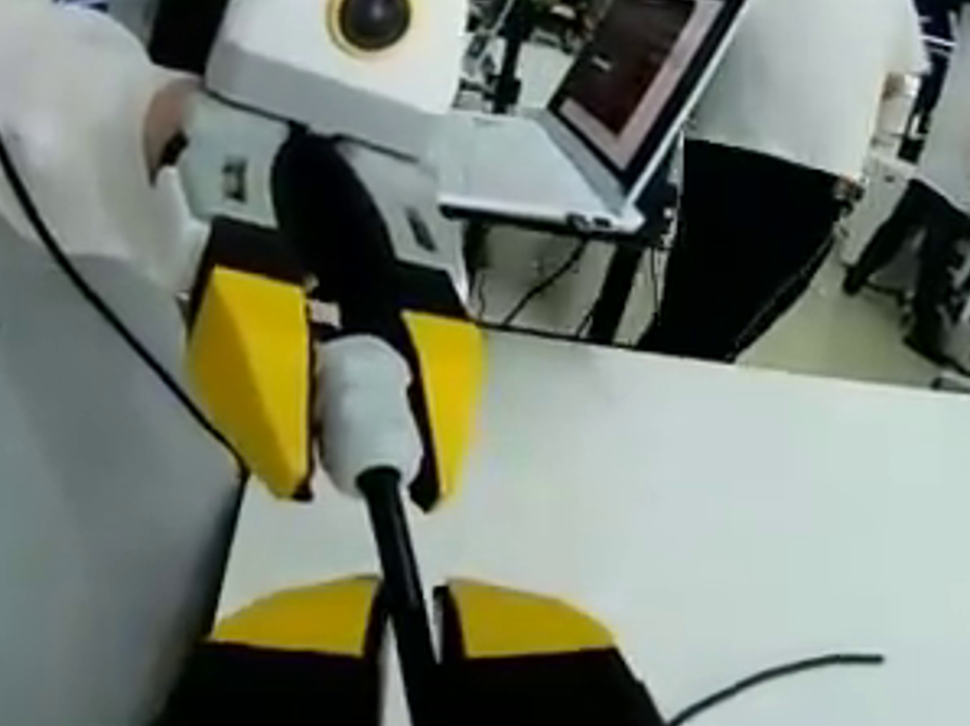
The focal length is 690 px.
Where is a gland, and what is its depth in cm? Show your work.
Pixel: (362, 408)
Endpoints: (317, 420), (411, 408)
Size in pixels = √((411 - 317)² + (420 - 408)²) = 95 px
True size ≈ 1.9 cm
Depth = focal length × true size / size in pixels = 690 × 1.9 / 95 = 13.8 cm
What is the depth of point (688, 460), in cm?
53.6
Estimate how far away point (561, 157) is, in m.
0.740
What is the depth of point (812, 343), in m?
2.615
